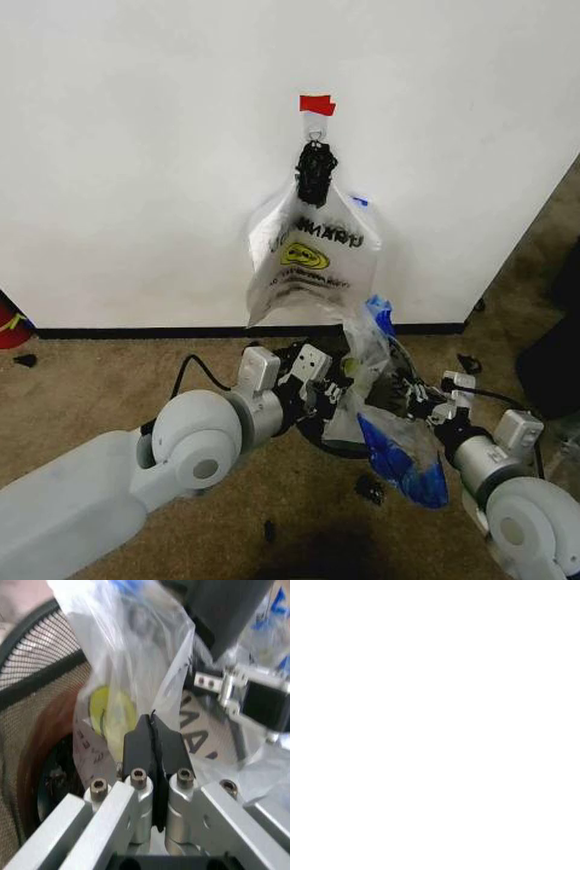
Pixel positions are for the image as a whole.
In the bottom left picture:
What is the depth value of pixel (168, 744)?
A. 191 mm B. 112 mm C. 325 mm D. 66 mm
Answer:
B.
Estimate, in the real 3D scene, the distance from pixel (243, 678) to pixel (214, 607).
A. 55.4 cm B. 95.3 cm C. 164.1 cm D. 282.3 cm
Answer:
A.
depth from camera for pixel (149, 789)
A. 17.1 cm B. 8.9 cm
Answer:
B.
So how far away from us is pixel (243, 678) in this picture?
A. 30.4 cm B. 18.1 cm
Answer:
B.
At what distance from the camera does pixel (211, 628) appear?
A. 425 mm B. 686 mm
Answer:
B.
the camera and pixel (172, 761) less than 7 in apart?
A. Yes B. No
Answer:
A.
